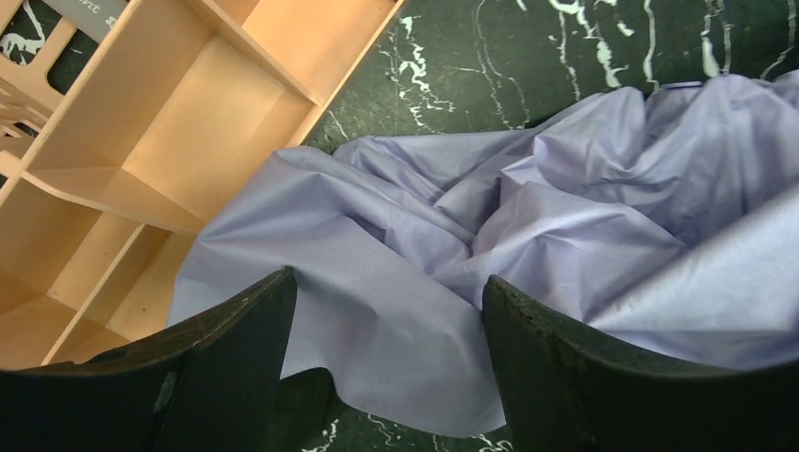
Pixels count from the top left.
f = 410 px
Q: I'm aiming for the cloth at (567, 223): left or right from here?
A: right
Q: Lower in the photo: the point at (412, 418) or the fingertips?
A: the point at (412, 418)
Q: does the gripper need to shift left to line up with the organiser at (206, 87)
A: yes
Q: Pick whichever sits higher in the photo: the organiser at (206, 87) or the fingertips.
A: the organiser at (206, 87)
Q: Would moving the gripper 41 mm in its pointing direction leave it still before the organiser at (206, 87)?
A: yes
